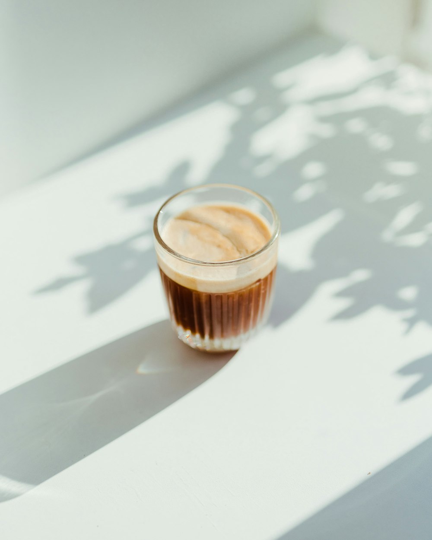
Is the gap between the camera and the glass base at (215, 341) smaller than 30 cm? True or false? False.
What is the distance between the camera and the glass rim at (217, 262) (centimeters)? 52.3 cm.
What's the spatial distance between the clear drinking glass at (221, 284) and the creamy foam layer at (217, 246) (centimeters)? 2.7 cm.
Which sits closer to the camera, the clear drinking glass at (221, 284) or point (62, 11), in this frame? The clear drinking glass at (221, 284).
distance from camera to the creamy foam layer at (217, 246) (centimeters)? 55.6 cm.
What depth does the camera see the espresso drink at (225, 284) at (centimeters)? 54.2 cm.
